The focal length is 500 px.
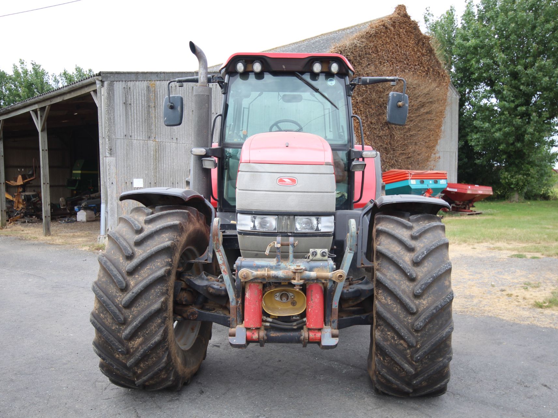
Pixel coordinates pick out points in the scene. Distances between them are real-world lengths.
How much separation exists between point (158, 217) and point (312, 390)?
1.62 metres

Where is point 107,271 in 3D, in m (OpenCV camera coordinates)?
(-1.07, 0.39, 3.13)

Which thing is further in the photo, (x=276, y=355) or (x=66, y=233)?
(x=66, y=233)

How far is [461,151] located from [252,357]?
2097 centimetres

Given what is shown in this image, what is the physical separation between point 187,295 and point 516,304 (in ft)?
14.2

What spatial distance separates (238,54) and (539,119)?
18.6 metres

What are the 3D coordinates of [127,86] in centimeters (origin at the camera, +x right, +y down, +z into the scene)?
(-340, -277, 1128)

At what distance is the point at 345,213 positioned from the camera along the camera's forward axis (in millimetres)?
3768

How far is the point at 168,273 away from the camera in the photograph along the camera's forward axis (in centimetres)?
312

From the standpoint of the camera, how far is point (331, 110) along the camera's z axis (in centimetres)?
425

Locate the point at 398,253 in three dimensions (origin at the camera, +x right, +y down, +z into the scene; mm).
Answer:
(747, 280, 3088)

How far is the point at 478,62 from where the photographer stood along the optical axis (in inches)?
815

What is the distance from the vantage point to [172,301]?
3.19 metres

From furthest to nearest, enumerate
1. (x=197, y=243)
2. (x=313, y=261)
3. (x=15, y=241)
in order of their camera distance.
(x=15, y=241)
(x=197, y=243)
(x=313, y=261)

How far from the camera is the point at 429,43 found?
49.3 feet

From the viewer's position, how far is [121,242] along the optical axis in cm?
319

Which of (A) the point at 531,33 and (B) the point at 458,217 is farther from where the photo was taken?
(A) the point at 531,33

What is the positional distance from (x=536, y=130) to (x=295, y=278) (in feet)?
64.7

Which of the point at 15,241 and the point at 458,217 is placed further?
the point at 458,217

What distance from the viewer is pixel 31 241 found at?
12.9m

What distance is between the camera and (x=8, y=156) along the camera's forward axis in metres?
21.8

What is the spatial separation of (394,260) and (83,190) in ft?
69.1

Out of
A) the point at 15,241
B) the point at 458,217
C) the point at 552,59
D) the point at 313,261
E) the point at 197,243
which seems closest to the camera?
the point at 313,261
